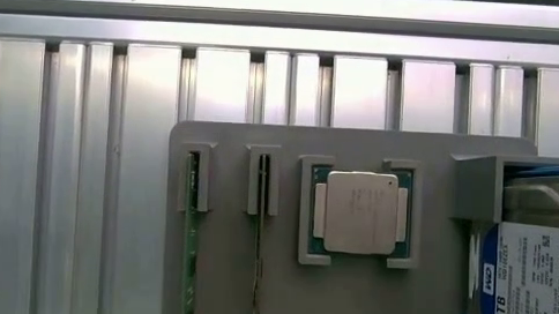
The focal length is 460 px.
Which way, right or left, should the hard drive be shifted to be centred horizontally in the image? left
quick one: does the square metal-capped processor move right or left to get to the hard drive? right
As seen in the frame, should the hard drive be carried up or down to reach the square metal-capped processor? up
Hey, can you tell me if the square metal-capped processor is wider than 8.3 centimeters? Nope
